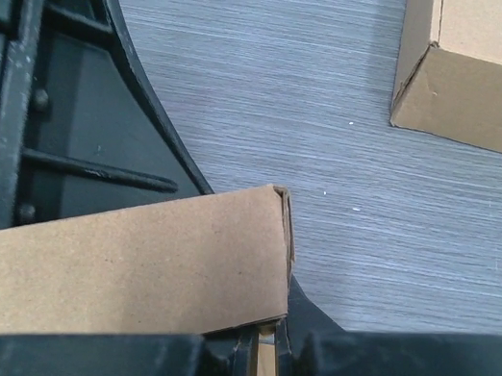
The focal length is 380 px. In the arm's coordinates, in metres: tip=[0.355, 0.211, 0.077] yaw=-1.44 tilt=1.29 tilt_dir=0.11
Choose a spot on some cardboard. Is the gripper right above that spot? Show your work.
Cardboard: pixel (489, 68)
Spot straight below the gripper: (266, 274)
Gap right in the picture: about 0.123 m
Gap up in the picture: about 0.122 m
Picture right, in the arm's axes = (cos(yaw), sin(yaw)) = (cos(-1.44), sin(-1.44)) = (0.130, -0.991)
Picture up, in the arm's axes = (-sin(yaw), cos(yaw)) = (0.991, 0.130)
Move = gap right * picture right + gap up * picture up = 0.123 * (0.130, -0.991) + 0.122 * (0.991, 0.130) = (0.137, -0.106) m
Target = tip + move = (0.355, 0.211) + (0.137, -0.106) = (0.492, 0.105) m
Distance to move = sqrt(0.137^2 + (-0.106)^2) = 0.173 m
Lined up (within 0.02 m)? 0.173 >= 0.02, so no
